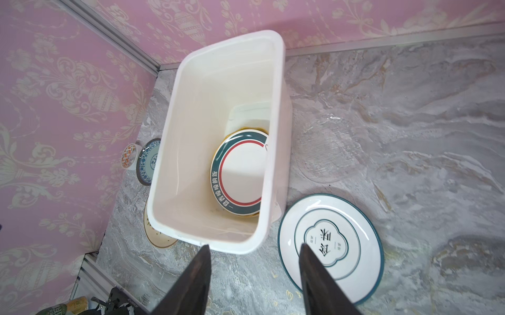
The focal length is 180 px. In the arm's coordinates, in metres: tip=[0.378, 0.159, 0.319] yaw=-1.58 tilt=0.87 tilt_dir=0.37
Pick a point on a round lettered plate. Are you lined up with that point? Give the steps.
Round lettered plate: pixel (323, 221)
Spot straight below the gripper: (313, 226)
Error right in the picture ≈ 0.021 m
Error up in the picture ≈ 0.010 m
Picture right, in the arm's axes = (cos(yaw), sin(yaw)) = (cos(-1.58), sin(-1.58)) = (-0.009, -1.000)
Picture up, in the arm's axes = (-sin(yaw), cos(yaw)) = (1.000, -0.009)
Move = error right × picture right + error up × picture up = 0.021 × (-0.009, -1.000) + 0.010 × (1.000, -0.009) = (0.010, -0.021) m
Target = tip + move = (0.378, 0.159) + (0.010, -0.021) = (0.388, 0.138) m
Distance to move = √(0.010² + (-0.021)²) = 0.023 m
Lined up (within 0.02 m)? 0.023 ≥ 0.02, so no
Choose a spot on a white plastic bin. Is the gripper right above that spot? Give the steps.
White plastic bin: pixel (230, 94)
Spot straight below the gripper: (313, 226)
Error right in the picture ≈ -0.169 m
Error up in the picture ≈ 0.303 m
Picture right, in the arm's axes = (cos(yaw), sin(yaw)) = (cos(-1.58), sin(-1.58)) = (-0.009, -1.000)
Picture up, in the arm's axes = (-sin(yaw), cos(yaw)) = (1.000, -0.009)
Move = error right × picture right + error up × picture up = -0.169 × (-0.009, -1.000) + 0.303 × (1.000, -0.009) = (0.305, 0.166) m
Target = tip + move = (0.378, 0.159) + (0.305, 0.166) = (0.683, 0.325) m
Distance to move = √(0.305² + 0.166²) = 0.347 m
Lined up (within 0.02 m)? 0.347 ≥ 0.02, so no
